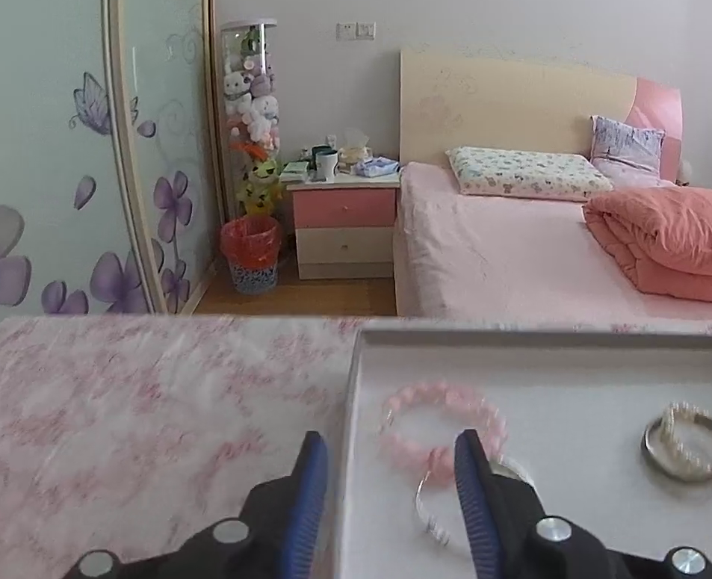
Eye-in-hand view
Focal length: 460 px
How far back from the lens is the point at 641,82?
Approx. 1798mm
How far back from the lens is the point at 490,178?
Approx. 1643mm
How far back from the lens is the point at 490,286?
Approx. 1087mm
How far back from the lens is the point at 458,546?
Approx. 200mm
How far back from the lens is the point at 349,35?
Approx. 1873mm
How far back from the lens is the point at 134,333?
Approx. 392mm
